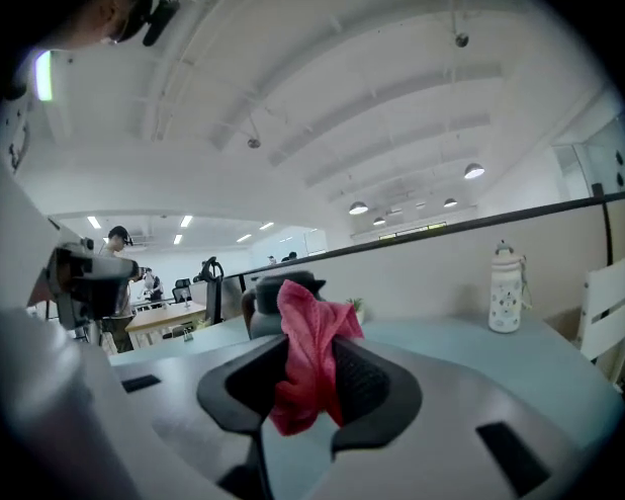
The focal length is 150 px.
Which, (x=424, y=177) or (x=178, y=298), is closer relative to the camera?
(x=178, y=298)

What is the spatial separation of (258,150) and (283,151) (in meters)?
0.59

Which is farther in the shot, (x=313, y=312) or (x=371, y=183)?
(x=371, y=183)

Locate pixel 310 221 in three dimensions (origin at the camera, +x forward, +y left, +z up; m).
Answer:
(4.709, 0.048, 0.895)

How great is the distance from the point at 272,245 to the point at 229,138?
372.7 centimetres

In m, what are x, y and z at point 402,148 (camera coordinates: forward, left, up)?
(3.378, -2.393, 2.761)

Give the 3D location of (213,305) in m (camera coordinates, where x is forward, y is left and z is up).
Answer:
(0.833, 0.622, -0.342)

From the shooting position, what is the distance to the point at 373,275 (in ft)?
1.53

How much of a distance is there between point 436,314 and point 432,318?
0.02 m

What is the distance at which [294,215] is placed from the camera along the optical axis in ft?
13.72

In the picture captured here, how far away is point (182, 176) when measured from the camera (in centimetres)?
199.6

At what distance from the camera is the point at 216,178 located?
8.214 ft

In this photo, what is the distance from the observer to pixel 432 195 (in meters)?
4.61

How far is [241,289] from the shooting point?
96.4 centimetres

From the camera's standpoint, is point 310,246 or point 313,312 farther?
point 310,246

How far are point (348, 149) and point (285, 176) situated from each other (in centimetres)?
183.5

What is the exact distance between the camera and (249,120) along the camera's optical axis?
6.828ft

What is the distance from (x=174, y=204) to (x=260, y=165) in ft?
7.00

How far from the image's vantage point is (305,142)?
10.003ft

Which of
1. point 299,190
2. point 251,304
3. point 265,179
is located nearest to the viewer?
point 251,304

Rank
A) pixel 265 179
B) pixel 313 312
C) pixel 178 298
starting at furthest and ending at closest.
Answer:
pixel 265 179 > pixel 178 298 > pixel 313 312

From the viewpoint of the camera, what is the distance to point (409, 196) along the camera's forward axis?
5088 mm

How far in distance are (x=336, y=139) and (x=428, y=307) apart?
157.30 inches
